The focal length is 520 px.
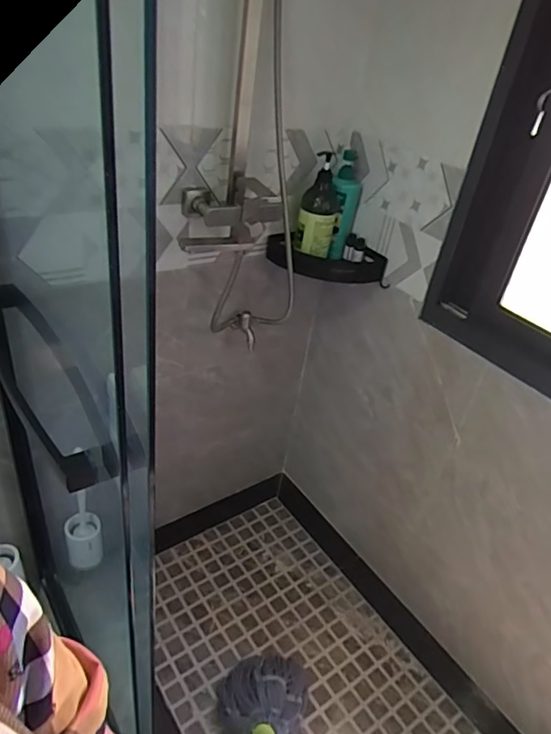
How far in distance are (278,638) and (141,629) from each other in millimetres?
371

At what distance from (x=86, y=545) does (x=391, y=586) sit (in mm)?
914

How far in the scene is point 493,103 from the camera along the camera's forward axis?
38.22 inches

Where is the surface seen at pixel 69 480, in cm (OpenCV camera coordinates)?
(-23.5, 13.0, 59.1)

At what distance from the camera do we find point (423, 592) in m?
1.513

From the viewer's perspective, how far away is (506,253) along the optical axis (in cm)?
108.1

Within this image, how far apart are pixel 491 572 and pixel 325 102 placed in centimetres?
114.6

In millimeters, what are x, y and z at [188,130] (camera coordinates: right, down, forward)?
(-169, -460, 1009)

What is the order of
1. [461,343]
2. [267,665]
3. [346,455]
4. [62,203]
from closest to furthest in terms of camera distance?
[62,203], [461,343], [267,665], [346,455]

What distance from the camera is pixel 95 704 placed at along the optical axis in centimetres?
44.3

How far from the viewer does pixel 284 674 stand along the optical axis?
1.269 metres

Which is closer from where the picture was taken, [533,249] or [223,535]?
[533,249]

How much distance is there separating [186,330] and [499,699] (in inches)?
50.36

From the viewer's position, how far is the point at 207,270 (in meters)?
1.190

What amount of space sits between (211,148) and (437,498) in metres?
0.999

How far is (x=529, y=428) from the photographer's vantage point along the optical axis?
1.089m

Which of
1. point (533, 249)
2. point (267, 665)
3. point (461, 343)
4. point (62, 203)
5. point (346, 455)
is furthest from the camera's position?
point (346, 455)

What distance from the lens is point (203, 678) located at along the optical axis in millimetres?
1313

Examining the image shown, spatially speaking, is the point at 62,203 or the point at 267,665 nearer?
the point at 62,203

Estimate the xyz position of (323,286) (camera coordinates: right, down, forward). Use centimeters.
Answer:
(12.1, -20.3, 130.7)

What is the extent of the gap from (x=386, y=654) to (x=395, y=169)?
1250mm

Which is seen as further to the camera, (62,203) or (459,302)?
(459,302)

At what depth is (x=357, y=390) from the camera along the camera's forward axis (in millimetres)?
1449
